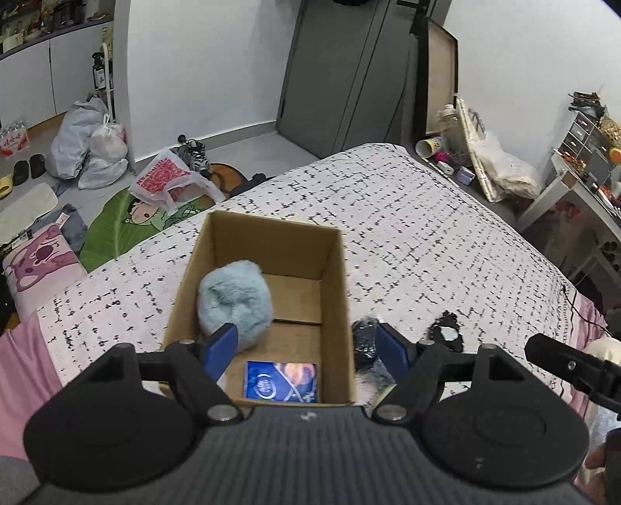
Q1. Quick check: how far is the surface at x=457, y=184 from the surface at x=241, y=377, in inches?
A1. 31.3 inches

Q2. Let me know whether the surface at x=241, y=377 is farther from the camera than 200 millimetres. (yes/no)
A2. yes

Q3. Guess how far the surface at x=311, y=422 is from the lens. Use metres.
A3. 0.057 metres, roughly.

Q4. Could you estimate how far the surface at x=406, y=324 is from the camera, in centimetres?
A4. Roughly 36.3 centimetres.

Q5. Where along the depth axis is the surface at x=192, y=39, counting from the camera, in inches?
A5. Looks like 35.4 inches.

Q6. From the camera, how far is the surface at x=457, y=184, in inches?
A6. It's about 30.3 inches away.

